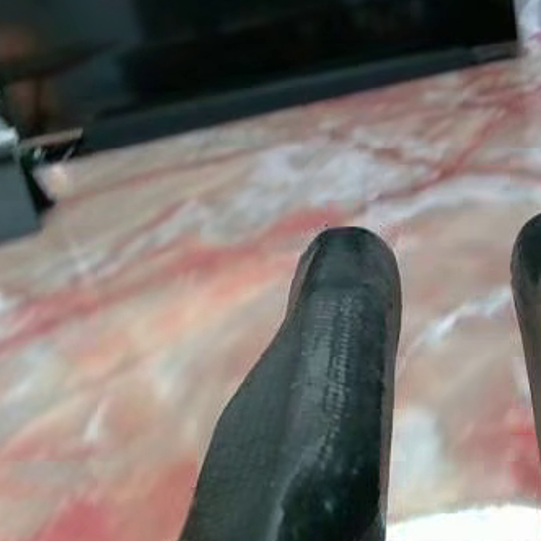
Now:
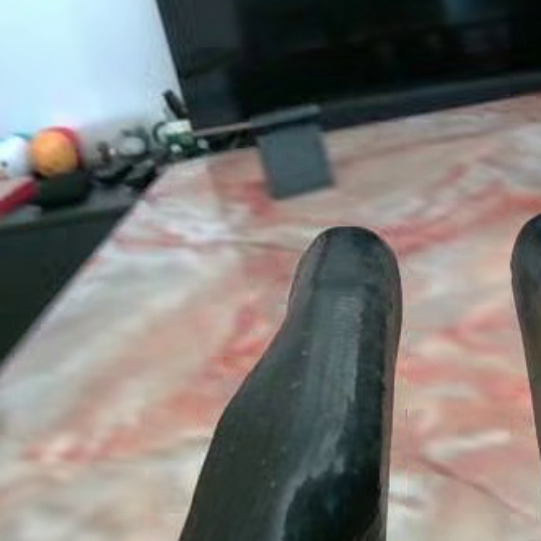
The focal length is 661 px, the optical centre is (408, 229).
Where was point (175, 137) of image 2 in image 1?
[6, 148]
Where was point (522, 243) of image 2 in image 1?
on the gripper
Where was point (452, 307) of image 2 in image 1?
[9, 421]
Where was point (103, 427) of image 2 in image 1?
out of view
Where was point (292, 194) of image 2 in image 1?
out of view
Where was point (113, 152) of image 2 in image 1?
out of view
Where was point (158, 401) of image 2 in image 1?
out of view
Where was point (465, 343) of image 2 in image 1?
out of view
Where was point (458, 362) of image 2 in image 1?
out of view
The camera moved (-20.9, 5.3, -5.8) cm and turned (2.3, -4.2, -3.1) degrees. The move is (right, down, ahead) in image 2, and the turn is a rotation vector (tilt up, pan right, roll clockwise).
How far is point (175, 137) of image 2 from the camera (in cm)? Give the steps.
Same point in image 1: (6, 148)
Lens distortion: small
With the camera's turn undone = (6, 148) rotated by (-2.3, 4.2, 3.1) degrees = (75, 158)
Parallax in x = 75 − 175 = -100 px
Pixels from centre = 75 − 408 = -333 px
Depth = (focal length × move right − pixels from centre × move ahead) ÷ parallax = (661 × (-20.9) − (-333) × (-5.8)) ÷ (-100) = (-13814.9 − 1931.4) ÷ (-100) = -15746.3 ÷ (-100) = 157.5 cm
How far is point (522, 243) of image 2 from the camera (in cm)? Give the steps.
Same point in image 1: it moves with the camera, so can't triangulate
Depth ≈ 10.2 cm
